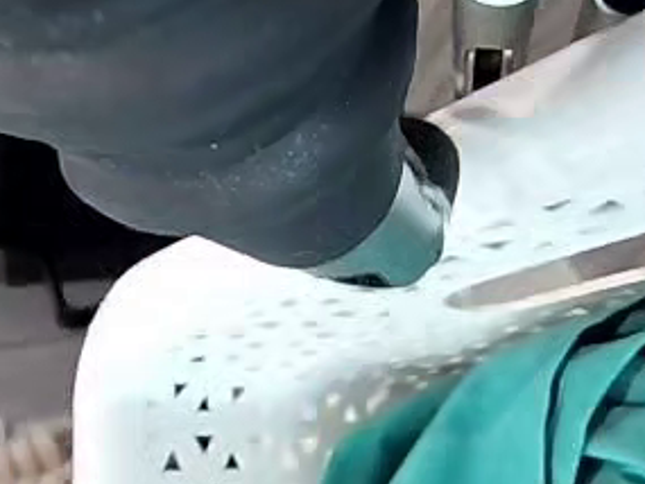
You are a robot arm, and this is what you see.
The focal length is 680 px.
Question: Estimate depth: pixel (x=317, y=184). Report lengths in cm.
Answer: It's 7.0 cm away.

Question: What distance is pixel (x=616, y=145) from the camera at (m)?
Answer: About 0.108 m from the camera.

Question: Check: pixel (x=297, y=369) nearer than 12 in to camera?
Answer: Yes

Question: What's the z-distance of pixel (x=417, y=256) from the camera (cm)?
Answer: 10.3 cm or so.

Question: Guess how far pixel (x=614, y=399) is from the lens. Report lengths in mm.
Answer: Its depth is about 163 mm.

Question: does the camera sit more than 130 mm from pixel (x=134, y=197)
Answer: No

